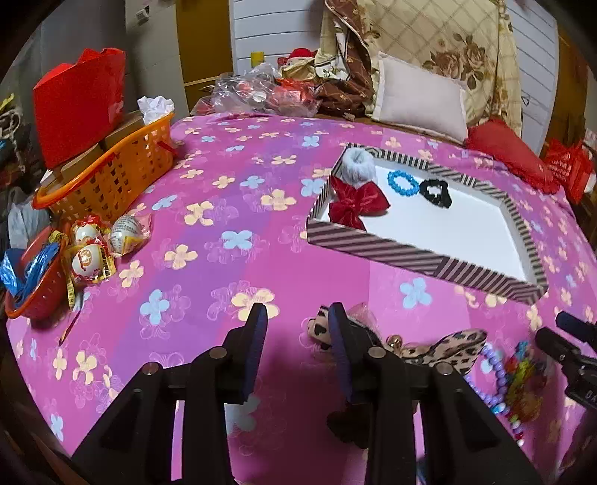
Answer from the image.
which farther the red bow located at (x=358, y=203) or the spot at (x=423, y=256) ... the red bow located at (x=358, y=203)
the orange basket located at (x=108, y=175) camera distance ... 26 cm
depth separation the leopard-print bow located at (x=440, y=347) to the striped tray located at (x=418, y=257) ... 7 cm
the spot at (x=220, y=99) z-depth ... 62 cm
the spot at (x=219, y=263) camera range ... 24 cm
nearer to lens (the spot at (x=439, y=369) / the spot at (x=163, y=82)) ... the spot at (x=439, y=369)
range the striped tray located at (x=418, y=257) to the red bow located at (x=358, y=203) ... 10 cm
